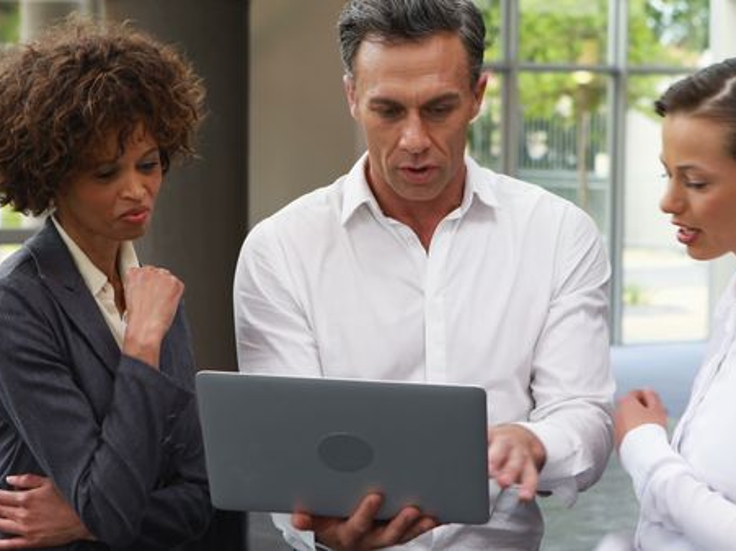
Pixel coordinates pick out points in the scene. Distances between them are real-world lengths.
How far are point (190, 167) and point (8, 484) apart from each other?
22.6 ft

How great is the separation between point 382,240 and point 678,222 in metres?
0.74

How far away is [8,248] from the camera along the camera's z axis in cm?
1383

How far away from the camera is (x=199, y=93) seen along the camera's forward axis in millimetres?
2922

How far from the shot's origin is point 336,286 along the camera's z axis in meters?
3.11

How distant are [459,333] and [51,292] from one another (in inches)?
32.4

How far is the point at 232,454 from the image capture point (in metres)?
2.54

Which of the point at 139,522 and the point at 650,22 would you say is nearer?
the point at 139,522

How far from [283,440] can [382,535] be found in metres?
0.23

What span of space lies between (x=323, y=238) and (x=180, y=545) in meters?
0.70

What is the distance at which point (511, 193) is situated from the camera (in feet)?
10.5

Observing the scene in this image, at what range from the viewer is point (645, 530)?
2.61m

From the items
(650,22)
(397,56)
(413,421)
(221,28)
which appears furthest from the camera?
(650,22)

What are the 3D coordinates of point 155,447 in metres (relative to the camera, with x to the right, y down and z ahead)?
(-0.36, 0.29, 2.63)

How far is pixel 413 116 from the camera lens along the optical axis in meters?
2.92

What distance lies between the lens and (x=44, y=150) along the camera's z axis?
267 centimetres

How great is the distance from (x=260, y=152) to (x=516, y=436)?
9.96 metres

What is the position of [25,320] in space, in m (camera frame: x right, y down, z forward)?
(-0.57, 0.08, 2.62)

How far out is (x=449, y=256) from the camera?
10.3ft

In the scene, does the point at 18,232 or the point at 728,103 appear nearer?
the point at 728,103

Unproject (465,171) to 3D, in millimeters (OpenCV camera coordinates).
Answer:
(199, -211, 3171)

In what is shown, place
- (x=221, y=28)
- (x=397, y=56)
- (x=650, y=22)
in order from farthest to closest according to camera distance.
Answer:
(x=650, y=22) > (x=221, y=28) > (x=397, y=56)

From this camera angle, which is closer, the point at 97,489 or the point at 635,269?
the point at 97,489
